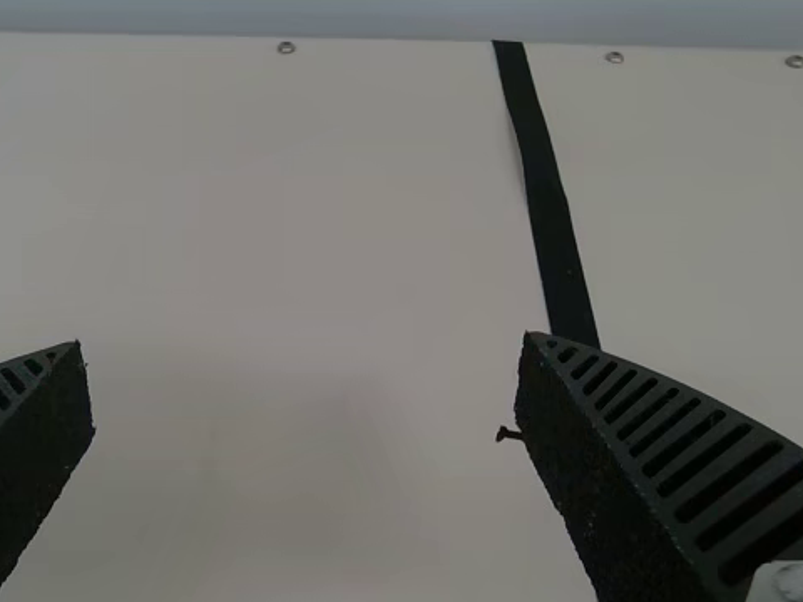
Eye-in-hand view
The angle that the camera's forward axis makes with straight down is 42 degrees.
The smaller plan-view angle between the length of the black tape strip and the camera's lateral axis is 89 degrees.
